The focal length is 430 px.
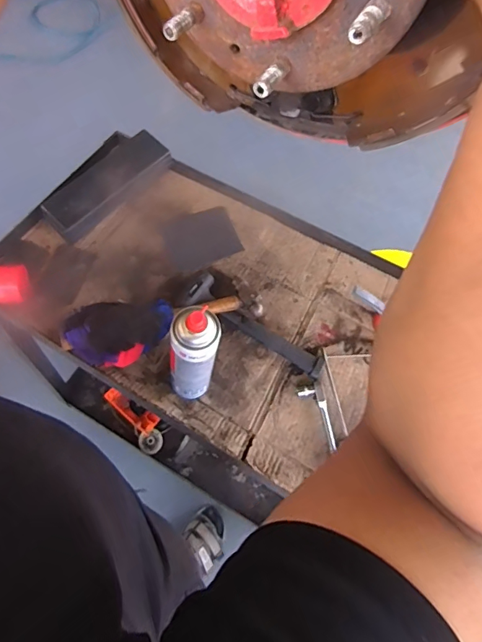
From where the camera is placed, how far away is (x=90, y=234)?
2.666 feet

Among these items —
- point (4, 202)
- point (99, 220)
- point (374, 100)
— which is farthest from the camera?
point (4, 202)

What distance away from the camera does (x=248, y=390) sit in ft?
2.444

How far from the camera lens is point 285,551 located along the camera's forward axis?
214 millimetres

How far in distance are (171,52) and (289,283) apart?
0.556 m

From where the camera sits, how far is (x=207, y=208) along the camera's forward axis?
2.880ft

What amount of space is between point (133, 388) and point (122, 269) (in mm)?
231

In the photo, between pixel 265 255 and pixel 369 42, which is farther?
pixel 265 255

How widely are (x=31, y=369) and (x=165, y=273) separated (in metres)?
1.097

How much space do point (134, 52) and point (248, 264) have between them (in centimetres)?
210.0

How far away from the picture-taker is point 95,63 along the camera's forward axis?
221.4 centimetres

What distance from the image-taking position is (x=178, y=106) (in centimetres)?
227.3

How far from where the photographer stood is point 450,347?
19.4 cm

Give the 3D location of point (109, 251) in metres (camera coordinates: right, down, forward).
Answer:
(-0.261, -0.143, 0.819)

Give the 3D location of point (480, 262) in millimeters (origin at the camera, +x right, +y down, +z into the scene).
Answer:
(91, -25, 171)

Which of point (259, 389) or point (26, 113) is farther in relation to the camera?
point (26, 113)

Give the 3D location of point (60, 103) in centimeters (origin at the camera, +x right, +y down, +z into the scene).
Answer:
(-100.4, -120.7, 214.8)

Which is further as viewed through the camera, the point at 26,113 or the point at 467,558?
the point at 26,113

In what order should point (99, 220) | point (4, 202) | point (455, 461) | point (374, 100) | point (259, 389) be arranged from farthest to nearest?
point (4, 202)
point (99, 220)
point (259, 389)
point (374, 100)
point (455, 461)

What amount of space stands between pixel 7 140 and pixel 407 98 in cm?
234.0

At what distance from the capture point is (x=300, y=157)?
2234mm

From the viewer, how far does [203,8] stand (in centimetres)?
25.3

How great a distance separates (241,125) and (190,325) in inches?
82.02
